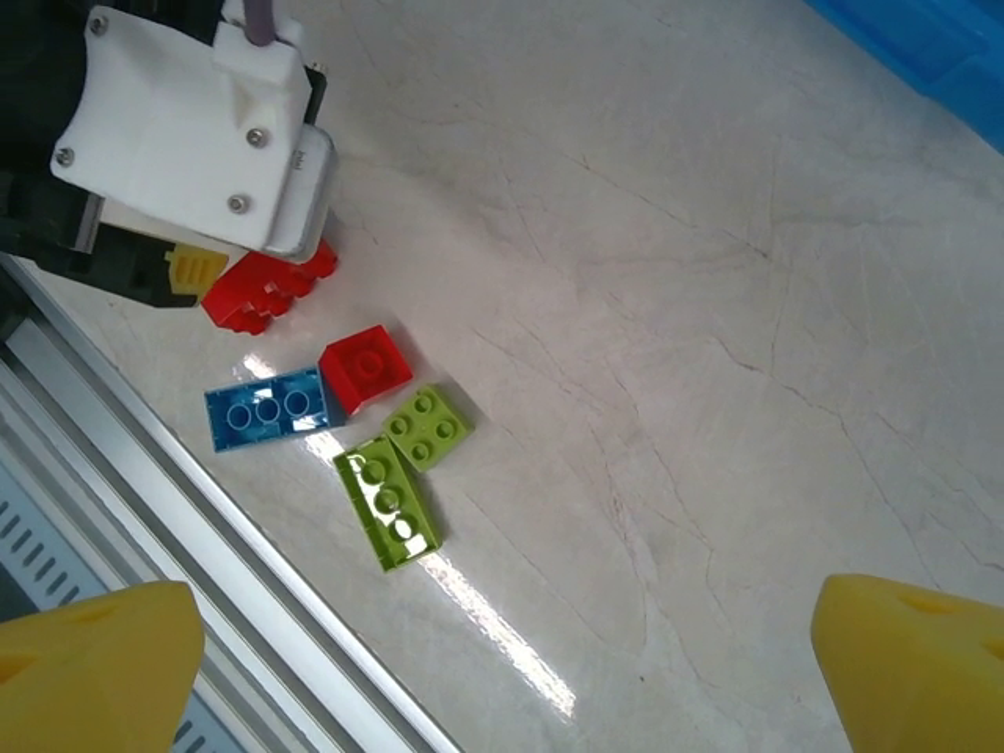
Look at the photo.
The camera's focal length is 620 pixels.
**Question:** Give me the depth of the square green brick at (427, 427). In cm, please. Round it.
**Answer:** 30cm

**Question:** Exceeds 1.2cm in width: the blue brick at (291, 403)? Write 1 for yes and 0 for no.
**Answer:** 1

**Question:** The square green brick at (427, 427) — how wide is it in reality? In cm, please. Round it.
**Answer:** 3cm

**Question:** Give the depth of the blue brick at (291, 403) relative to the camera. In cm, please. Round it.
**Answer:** 31cm

